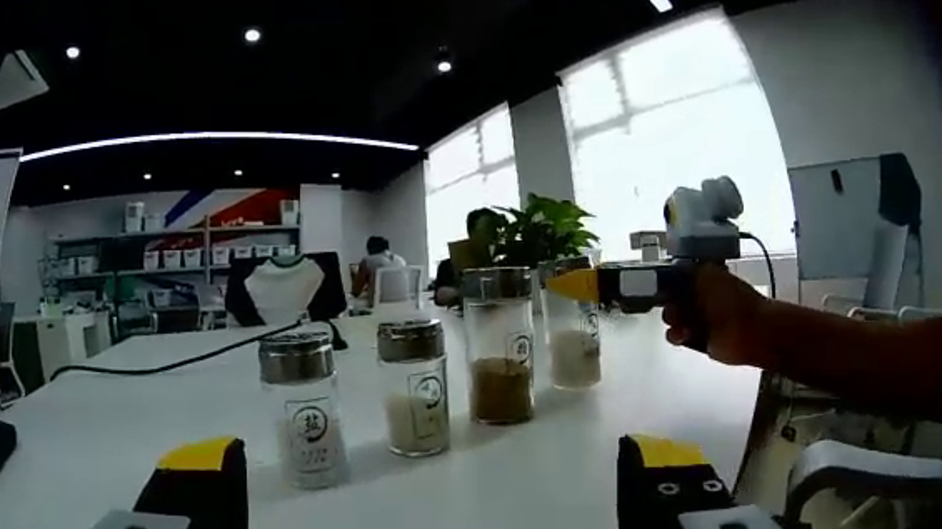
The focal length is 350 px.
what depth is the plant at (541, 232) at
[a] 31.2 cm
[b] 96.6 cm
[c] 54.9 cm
[b] 96.6 cm

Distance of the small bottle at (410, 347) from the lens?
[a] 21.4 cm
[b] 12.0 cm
[a] 21.4 cm

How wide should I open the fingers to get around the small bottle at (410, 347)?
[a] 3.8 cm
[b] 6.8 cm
[a] 3.8 cm

